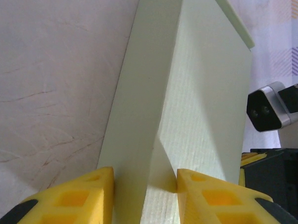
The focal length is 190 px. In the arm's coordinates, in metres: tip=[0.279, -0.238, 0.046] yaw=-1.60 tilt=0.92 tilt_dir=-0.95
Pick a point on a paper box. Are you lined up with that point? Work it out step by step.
Paper box: at (186, 86)
Where the gripper would land if lowered vertically: (145, 179)
Error right in the image ≈ 0.018 m
Error up in the image ≈ 0.046 m
Image right, in the arm's axes = (cos(yaw), sin(yaw)) = (cos(-1.60), sin(-1.60)) = (-0.029, -1.000)
Image up, in the arm's axes = (-sin(yaw), cos(yaw)) = (1.000, -0.029)
Move = error right × image right + error up × image up = 0.018 × (-0.029, -1.000) + 0.046 × (1.000, -0.029) = (0.045, -0.019) m
Goal = tip + move = (0.279, -0.238) + (0.045, -0.019) = (0.324, -0.257) m
Distance to move = √(0.045² + (-0.019)²) = 0.049 m
Lined up (within 0.02 m)? 0.049 ≥ 0.02, so no
